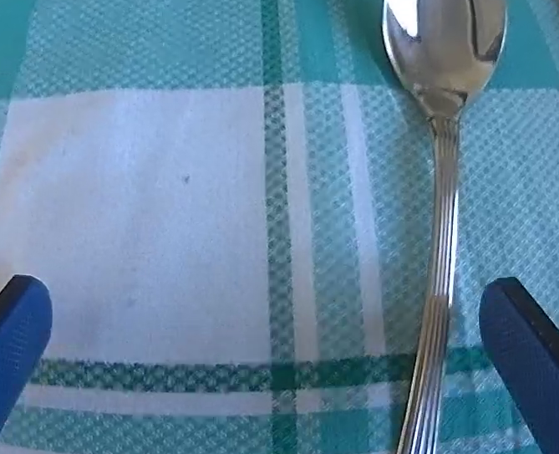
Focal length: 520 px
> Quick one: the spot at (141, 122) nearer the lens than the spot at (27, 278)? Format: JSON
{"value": false}
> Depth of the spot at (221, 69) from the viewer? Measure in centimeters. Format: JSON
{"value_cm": 14.4}
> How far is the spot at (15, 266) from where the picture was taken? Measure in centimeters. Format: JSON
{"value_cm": 12.1}
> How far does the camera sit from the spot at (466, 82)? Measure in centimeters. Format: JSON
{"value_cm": 13.8}
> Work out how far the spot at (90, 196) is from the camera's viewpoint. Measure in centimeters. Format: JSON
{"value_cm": 12.9}
